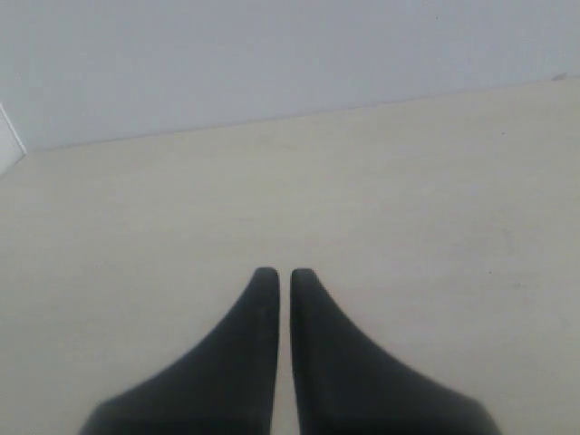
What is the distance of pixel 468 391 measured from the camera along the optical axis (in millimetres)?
256

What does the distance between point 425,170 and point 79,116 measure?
0.465 metres

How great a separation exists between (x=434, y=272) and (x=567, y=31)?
1.468 feet

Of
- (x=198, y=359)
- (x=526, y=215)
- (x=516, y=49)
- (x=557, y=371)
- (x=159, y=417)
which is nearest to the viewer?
(x=159, y=417)

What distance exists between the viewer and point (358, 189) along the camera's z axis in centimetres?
45.2

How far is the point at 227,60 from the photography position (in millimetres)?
583

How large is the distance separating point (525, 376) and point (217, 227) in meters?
0.281

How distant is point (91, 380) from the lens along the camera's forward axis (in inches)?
12.03

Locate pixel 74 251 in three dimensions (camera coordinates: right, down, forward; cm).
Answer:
(-20.8, 5.3, 43.8)

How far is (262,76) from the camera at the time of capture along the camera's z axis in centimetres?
59.8

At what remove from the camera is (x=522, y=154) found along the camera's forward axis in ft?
1.507

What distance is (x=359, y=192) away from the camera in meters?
0.447

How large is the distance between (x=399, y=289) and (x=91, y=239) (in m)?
0.307

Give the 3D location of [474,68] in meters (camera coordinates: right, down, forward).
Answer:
(0.253, -0.176, 0.612)

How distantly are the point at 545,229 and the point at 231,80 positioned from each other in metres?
0.412

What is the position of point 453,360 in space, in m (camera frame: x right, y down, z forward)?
(0.101, 0.099, 0.275)

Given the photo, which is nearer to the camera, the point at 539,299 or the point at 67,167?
the point at 539,299

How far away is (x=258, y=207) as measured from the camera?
45.4cm

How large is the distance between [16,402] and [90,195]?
0.277 metres

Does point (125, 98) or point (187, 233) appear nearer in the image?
point (187, 233)

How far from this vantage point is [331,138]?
0.562 m

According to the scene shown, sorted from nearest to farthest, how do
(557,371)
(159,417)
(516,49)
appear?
(159,417) → (557,371) → (516,49)

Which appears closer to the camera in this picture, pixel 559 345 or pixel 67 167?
pixel 559 345
